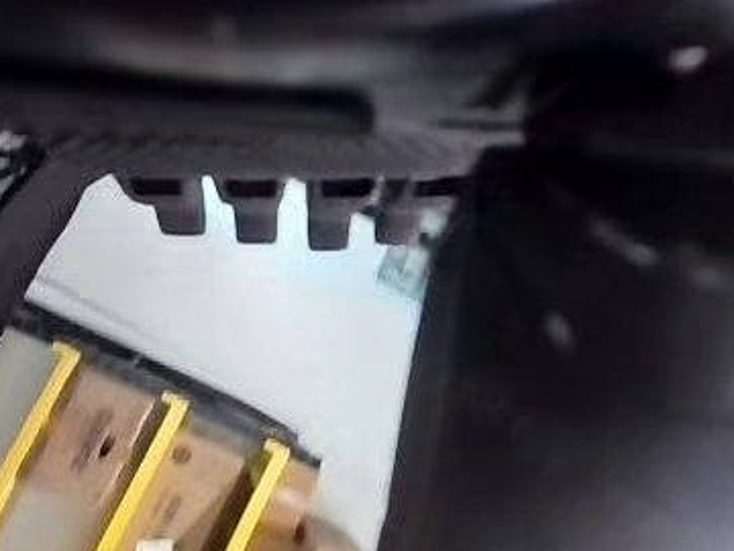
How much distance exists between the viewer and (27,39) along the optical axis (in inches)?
1.81

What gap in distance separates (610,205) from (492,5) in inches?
0.66

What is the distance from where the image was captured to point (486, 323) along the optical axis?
52mm

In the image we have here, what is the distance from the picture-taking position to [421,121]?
55 mm

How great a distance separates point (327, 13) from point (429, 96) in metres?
0.011

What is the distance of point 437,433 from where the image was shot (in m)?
0.057

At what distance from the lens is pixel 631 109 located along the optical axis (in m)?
0.049

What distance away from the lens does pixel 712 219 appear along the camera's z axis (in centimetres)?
4.6

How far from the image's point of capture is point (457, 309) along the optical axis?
0.055 meters

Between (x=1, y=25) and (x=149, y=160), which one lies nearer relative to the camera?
(x=1, y=25)

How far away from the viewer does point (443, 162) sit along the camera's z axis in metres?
0.067

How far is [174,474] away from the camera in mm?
1520

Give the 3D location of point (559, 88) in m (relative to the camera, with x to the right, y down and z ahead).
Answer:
(0.015, -0.015, 0.051)

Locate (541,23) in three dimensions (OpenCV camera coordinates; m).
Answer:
(0.012, -0.018, 0.047)

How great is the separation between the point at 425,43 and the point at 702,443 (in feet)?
0.117

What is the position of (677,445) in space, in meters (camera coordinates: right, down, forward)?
(0.022, 0.012, 0.047)

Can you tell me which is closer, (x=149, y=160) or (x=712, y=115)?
(x=712, y=115)

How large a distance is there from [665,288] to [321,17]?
0.103ft

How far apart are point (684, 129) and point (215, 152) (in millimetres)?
44

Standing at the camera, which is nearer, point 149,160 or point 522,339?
point 522,339
